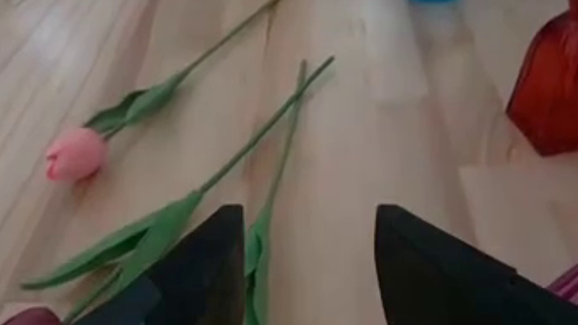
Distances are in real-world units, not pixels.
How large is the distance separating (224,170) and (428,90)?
6.82 inches

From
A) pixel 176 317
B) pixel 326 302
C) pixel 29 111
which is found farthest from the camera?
pixel 29 111

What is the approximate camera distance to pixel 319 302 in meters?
0.299

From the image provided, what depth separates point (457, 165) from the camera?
36.6 cm

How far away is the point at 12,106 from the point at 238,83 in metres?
0.197

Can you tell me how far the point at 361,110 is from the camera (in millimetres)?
418

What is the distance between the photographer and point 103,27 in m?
0.552

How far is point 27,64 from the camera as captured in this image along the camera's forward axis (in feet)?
1.672

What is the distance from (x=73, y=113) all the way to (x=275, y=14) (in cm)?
22.1

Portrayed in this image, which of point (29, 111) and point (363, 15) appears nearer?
point (29, 111)

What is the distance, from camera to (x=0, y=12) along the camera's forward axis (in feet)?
1.975

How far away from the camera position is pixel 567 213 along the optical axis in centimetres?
33.0

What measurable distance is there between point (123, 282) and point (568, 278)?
22.6cm

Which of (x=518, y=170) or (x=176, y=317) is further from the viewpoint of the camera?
(x=518, y=170)

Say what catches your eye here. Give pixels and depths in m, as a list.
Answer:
- pink tulip (76, 154): 0.367 m

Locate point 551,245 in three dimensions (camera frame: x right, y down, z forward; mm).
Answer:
(147, 46, 315)

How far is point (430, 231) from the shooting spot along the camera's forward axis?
0.094m

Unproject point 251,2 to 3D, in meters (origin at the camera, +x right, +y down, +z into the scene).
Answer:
(-0.039, -0.168, 0.565)
